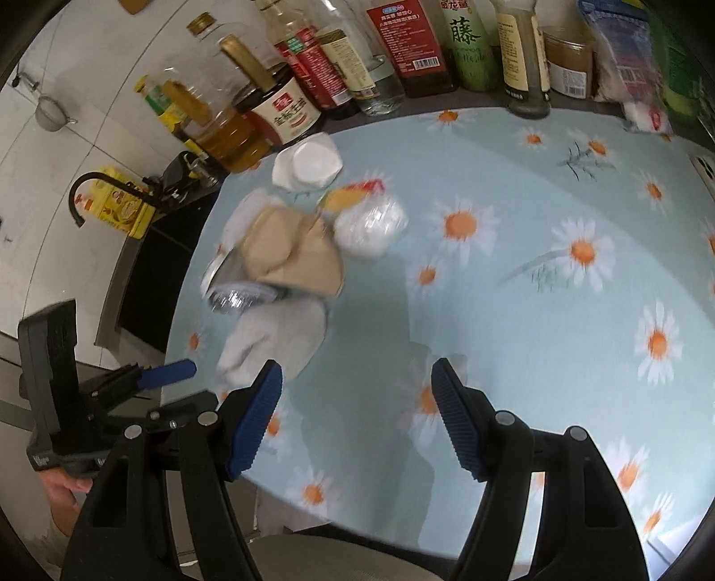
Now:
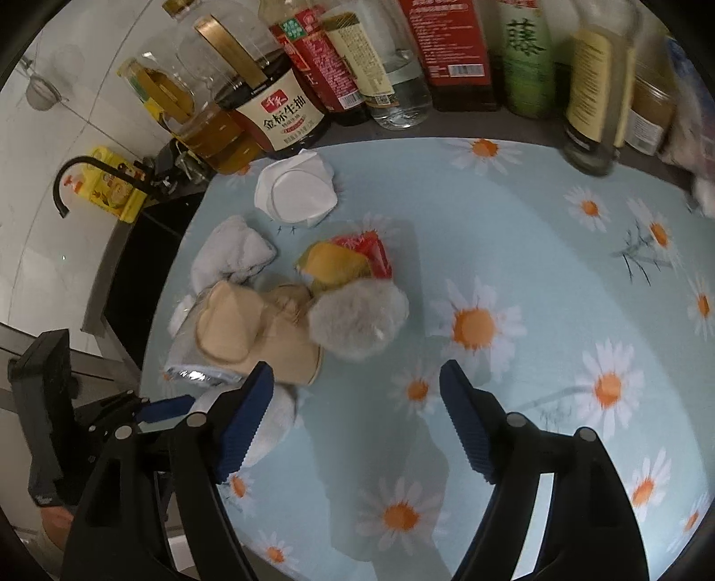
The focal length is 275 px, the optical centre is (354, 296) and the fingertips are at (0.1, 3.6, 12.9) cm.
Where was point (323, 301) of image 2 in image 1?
[344, 216]
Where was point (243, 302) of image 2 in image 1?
[285, 215]
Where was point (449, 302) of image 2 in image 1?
[438, 212]
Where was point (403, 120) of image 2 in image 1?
[384, 108]
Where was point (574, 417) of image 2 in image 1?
[560, 275]
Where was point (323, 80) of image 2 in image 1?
[320, 83]
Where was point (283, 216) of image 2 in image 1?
[302, 178]
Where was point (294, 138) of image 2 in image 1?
[298, 132]
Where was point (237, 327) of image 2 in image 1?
[281, 233]
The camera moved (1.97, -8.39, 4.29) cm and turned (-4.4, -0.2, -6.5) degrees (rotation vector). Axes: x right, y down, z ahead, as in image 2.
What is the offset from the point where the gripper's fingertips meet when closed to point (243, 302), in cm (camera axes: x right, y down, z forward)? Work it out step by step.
Match in image 1: (285, 215)
Lens distortion: small
Corrected for the turn = (285, 215) rotated by (4.4, 0.2, 6.5) degrees = (295, 184)
Parallax in y = 184 − 302 = -118 px
Pixels from centre = 184 − 296 = -112 px
Depth = (focal length × move down − pixels from centre × move ahead) / parallax = (275 × (-8.39) − (-112) × 4.29) / (-118) = (-2307.25 − (-480.48)) / (-118) = -1826.77 / (-118) = 15.5 cm
Right of the camera ≈ -6.7 cm
Down from the camera ≈ 0.4 cm
Offset = (right, down, depth) − fingertips = (-6.7, 0.4, 15.5) − (0.1, 3.6, 12.9) = (-6.8, -3.2, 2.6) cm
Between the fingers? no
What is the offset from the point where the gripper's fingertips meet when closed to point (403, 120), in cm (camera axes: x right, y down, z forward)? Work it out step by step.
Match in image 1: (384, 108)
Lens distortion: too large to triangulate
Depth by eye ≈ 22.6 cm
Right of the camera ≈ 4.8 cm
Down from the camera ≈ -17.2 cm
Offset = (right, down, depth) − fingertips = (4.8, -17.2, 22.6) − (0.1, 3.6, 12.9) = (4.7, -20.8, 9.7) cm
Between the fingers? no
